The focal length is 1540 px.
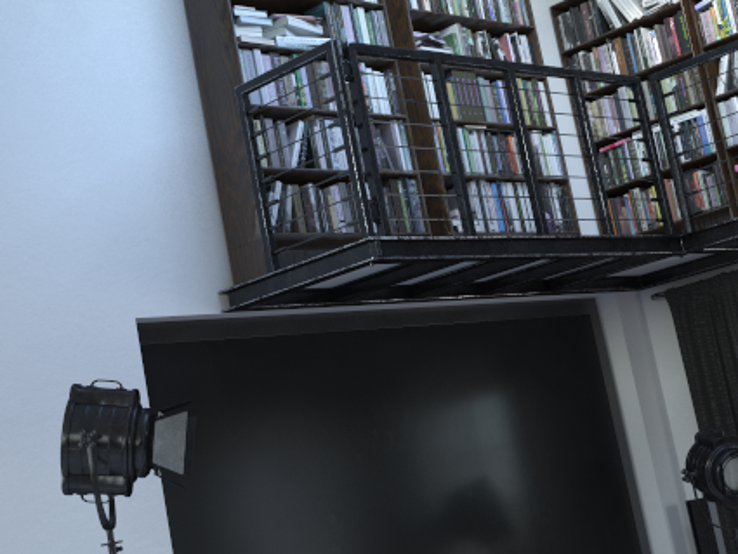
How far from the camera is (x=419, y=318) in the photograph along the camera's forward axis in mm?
7727

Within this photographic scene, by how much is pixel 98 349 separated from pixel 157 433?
1032 mm

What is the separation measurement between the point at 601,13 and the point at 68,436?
15.7 feet

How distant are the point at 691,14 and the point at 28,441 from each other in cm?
443

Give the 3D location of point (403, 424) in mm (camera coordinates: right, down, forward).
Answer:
(167, 711, 7472)

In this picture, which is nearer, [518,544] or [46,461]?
[46,461]

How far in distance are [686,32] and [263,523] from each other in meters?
3.65

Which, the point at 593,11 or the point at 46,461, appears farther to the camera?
the point at 593,11

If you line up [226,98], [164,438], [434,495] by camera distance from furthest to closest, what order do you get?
[434,495] → [226,98] → [164,438]

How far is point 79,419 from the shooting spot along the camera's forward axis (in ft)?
17.1

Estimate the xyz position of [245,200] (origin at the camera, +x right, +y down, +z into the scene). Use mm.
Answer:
(-536, -333, 6677)

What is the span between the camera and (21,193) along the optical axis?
6.09 m

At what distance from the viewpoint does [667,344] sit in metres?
8.83

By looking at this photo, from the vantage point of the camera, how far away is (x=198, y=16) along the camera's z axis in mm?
6871

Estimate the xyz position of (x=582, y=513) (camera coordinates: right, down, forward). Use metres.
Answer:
(1.14, 1.26, 8.27)

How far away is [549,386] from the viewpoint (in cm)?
834

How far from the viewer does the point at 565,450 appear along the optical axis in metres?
8.30

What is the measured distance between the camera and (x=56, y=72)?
6348 millimetres

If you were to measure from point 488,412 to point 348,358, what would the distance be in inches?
39.2

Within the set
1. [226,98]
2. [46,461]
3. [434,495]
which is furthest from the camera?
[434,495]

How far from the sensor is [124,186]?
6.46m

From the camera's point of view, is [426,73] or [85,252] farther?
[426,73]

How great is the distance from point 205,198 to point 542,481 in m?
2.54
